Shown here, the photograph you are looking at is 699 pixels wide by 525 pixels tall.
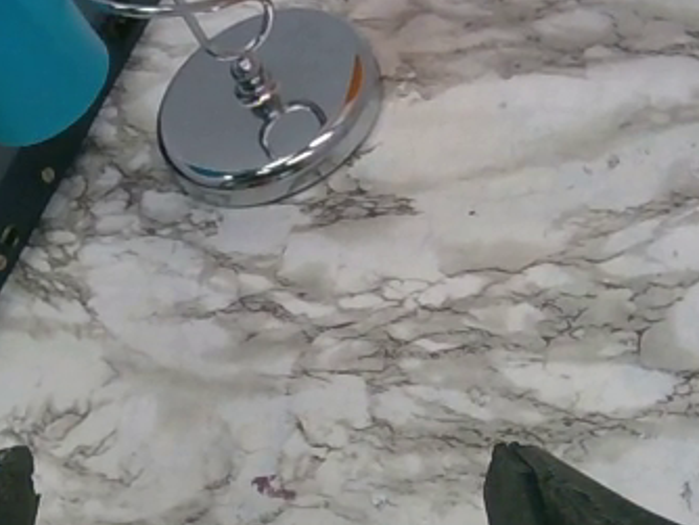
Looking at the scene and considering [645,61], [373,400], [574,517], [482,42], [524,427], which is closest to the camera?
[574,517]

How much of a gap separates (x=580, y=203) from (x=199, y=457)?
0.778 feet

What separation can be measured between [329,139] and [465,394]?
17.7 centimetres

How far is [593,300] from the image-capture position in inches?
15.93

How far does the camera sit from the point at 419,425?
39.4cm

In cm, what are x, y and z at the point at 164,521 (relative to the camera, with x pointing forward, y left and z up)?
(40.5, 9.5, -13.3)

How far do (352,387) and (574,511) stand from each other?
1.010 feet

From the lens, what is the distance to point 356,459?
394 millimetres

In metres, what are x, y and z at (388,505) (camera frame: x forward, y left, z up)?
(0.377, -0.018, -0.114)

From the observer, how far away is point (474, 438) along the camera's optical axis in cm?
38.3

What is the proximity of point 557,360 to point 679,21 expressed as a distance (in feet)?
0.709

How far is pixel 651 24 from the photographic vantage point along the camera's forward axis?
19.15 inches

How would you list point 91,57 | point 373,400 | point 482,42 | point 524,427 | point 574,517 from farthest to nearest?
point 482,42 > point 91,57 > point 373,400 > point 524,427 > point 574,517

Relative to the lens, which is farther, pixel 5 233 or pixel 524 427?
pixel 5 233

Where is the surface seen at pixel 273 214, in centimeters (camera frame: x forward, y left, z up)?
(49.4, 4.6, 2.8)

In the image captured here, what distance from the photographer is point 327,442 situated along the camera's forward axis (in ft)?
1.324

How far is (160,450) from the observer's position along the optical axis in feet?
1.406

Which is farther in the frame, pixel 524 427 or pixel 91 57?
pixel 91 57

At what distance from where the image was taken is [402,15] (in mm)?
551

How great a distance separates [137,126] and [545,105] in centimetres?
27.2

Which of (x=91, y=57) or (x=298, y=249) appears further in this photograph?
(x=298, y=249)

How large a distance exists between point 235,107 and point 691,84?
10.22 inches

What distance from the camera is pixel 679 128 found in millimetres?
444
